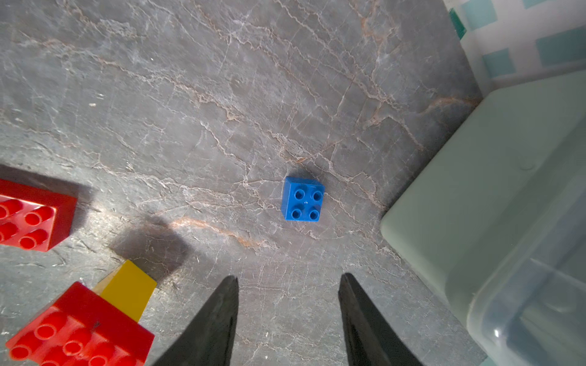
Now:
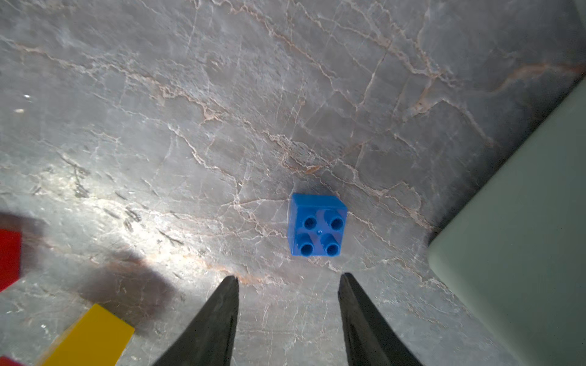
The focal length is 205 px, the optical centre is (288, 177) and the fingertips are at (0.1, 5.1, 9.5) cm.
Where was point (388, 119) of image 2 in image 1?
[353, 127]
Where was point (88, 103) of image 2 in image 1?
[144, 102]
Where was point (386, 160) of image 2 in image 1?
[351, 156]
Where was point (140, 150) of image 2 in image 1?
[178, 139]
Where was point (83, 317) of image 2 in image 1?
[116, 272]
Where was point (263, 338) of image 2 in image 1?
[258, 293]
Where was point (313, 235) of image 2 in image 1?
[300, 204]
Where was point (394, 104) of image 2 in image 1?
[357, 117]
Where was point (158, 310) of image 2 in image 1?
[177, 267]
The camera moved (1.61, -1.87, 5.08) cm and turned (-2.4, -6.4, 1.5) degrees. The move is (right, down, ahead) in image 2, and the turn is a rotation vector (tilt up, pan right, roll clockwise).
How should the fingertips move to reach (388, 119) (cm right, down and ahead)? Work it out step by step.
Match in image 1: (353, 127)
Lens distortion: small
With the camera's turn undone = (353, 127) rotated by (2.4, 6.4, -1.5) degrees = (379, 113)
Shift in x = 379 − 388 = -9 px, too small to triangulate
Depth by eye ≈ 13.6 cm
Right of the camera ≈ 6.6 cm
Down from the camera ≈ -3.6 cm
From the fingertips = (right, down, depth) − fingertips = (6.6, -3.6, 13.6) − (0.1, 5.1, 9.5) = (6.5, -8.7, 4.1) cm
If I closed now, would that point be between the fingertips? no
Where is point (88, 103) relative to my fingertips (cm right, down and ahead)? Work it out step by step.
Match in image 1: (144, 102)
Lens distortion: small
With the camera's turn undone = (144, 102) rotated by (2.4, 6.4, -1.5) degrees = (172, 101)
Shift in x = 172 − 88 = 84 px
Pixels from centre = 172 − 288 = -116 px
Depth = (focal length × move right − pixels from centre × move ahead) / shift = (205 × 1.61 − (-116) × 5.08) / 84 = (330.05 − (-589.28)) / 84 = 919.33 / 84 = 10.9 cm
Right of the camera ≈ -10.7 cm
Down from the camera ≈ -3.7 cm
From the fingertips = (right, down, depth) − fingertips = (-10.7, -3.7, 10.9) − (0.1, 5.1, 9.5) = (-10.8, -8.8, 1.4) cm
If I closed now, would that point be between the fingertips? no
